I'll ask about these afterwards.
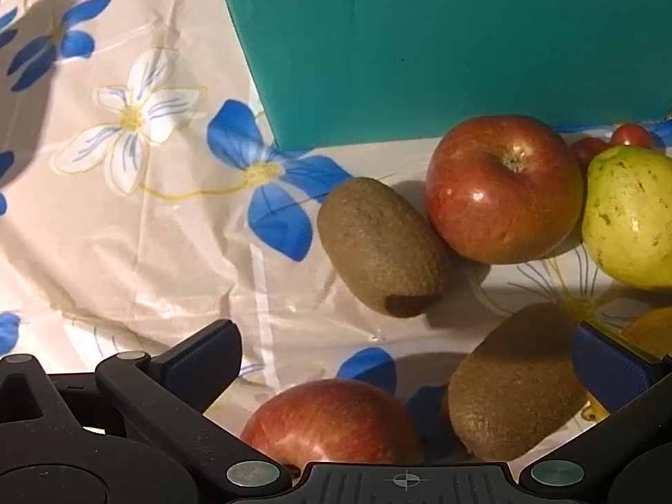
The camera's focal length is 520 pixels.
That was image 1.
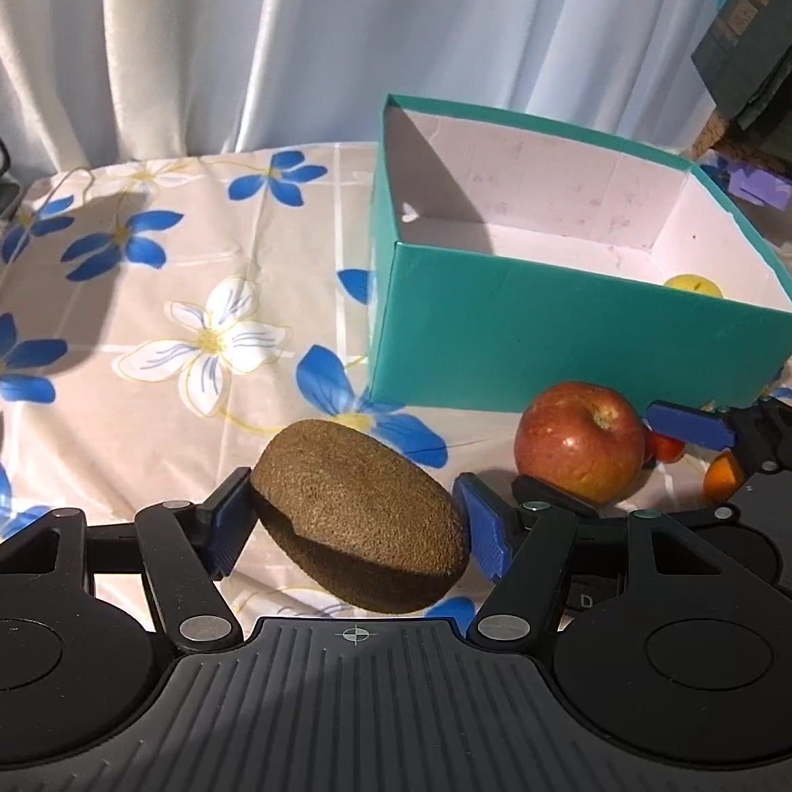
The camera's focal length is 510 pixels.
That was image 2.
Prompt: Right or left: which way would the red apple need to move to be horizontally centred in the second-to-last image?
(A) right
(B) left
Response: B

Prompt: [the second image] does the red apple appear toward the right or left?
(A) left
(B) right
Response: B

